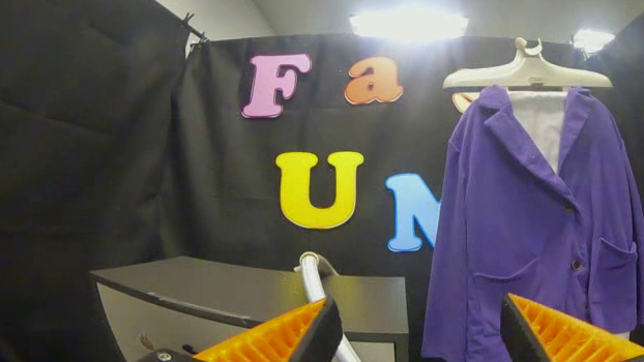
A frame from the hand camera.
The z-distance from the camera to the dark grey cabinet seen at (265,298) is 525 millimeters.
From the purple jacket seen at (538,227) to the point at (610,173) it is 199 millimeters.
Relative to the camera, the point at (643,73) sits at a depth of 775 millimeters.
In the depth comparison of the point at (354,192) and the point at (610,173), the closer one is the point at (610,173).
Straight-line distance, the dark grey cabinet seen at (265,298) to the point at (421,259): 747 millimeters.
In this photo, of the point at (442,247) and the purple jacket seen at (538,227), the one closer to the camera is the purple jacket seen at (538,227).
